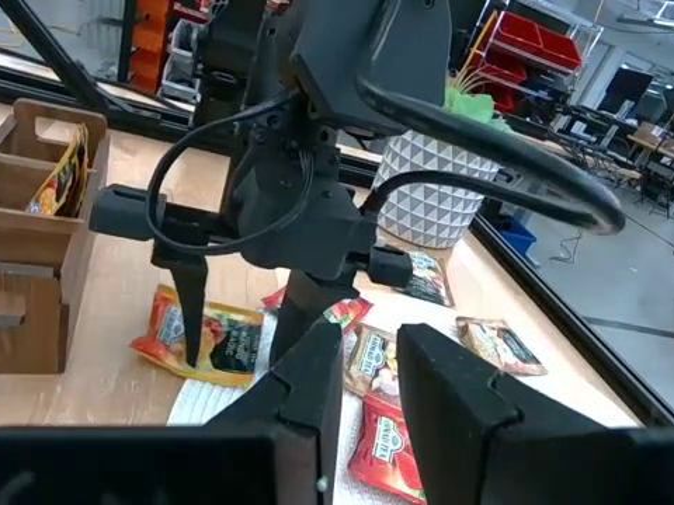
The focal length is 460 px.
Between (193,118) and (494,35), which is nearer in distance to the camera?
(193,118)

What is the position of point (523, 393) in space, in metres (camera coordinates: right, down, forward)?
(0.027, 0.021, 0.068)

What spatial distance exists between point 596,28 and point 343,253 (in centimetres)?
545.0

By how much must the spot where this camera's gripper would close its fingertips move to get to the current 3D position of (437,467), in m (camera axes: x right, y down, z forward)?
(0.010, 0.018, -0.030)

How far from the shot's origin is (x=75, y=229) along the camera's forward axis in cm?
26.9

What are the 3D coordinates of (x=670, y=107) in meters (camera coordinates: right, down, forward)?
(3.237, -1.412, 4.485)

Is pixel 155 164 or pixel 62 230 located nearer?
pixel 62 230

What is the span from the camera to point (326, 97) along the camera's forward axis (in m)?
0.18

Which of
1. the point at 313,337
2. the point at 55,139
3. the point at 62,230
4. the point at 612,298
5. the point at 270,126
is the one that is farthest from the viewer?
the point at 612,298

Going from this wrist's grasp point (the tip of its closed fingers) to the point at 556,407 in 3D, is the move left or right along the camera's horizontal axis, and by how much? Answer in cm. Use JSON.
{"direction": "right", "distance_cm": 2.3}

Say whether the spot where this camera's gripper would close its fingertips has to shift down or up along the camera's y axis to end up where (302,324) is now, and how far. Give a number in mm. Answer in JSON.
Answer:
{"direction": "down", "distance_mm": 25}

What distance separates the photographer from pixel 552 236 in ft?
11.65

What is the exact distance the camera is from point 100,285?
304mm

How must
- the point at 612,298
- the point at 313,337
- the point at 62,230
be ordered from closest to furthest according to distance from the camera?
the point at 313,337 → the point at 62,230 → the point at 612,298

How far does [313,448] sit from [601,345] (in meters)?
0.47

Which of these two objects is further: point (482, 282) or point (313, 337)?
point (482, 282)

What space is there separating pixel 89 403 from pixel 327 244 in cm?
14.7

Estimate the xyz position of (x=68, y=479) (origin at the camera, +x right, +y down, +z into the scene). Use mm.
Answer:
(-21, 18, 35)

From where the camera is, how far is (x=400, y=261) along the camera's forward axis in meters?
0.27

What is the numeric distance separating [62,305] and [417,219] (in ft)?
1.25

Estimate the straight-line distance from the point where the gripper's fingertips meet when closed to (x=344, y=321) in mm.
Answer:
242

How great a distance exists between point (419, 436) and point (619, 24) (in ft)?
18.73

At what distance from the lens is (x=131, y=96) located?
630 millimetres

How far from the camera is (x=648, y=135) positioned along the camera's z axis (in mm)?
4593

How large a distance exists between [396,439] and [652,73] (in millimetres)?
5551

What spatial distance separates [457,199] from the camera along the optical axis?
508 mm

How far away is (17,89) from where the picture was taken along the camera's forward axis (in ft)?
1.63
